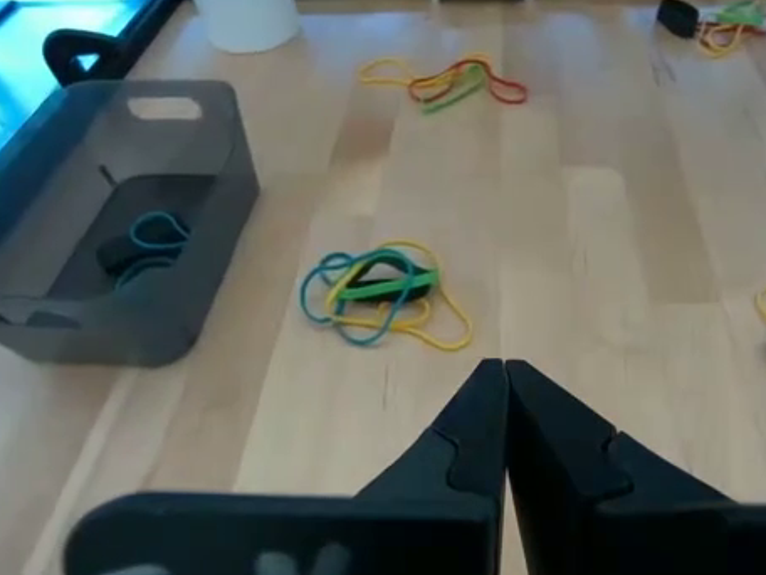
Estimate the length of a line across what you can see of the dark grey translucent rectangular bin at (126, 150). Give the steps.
Real span ≈ 21.1 cm
Edges: (20, 354), (169, 81)
Apparent span = √((169 − 20)² + (354 − 81)²) = 311 px
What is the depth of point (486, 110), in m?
0.487
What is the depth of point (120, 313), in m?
0.289
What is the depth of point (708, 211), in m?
0.397
